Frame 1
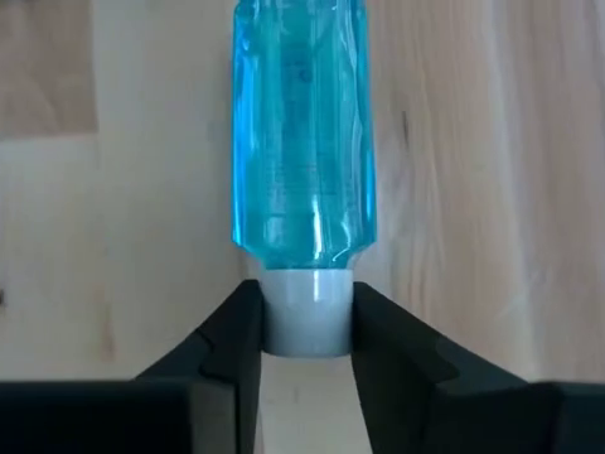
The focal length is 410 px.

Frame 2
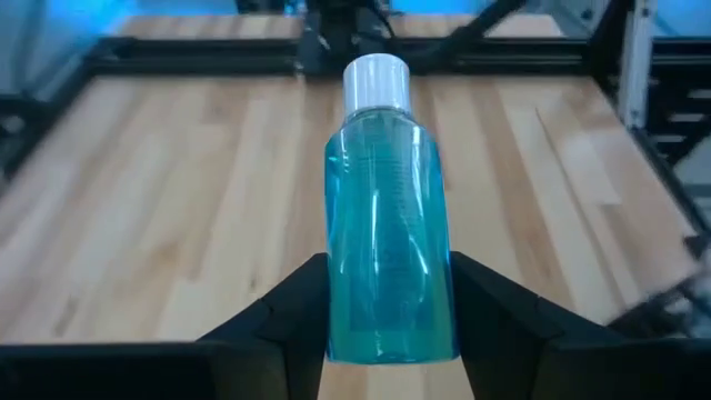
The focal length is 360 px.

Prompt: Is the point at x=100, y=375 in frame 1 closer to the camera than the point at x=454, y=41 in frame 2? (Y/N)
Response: Y.

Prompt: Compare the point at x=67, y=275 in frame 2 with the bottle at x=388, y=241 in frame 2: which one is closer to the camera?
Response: The bottle at x=388, y=241 in frame 2.

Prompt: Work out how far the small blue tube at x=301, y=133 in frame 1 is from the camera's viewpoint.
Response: Around 9.6 cm.

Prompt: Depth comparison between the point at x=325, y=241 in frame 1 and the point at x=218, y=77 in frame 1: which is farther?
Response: The point at x=218, y=77 in frame 1.

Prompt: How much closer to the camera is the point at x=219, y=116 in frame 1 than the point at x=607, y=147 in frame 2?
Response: 29.5 cm.

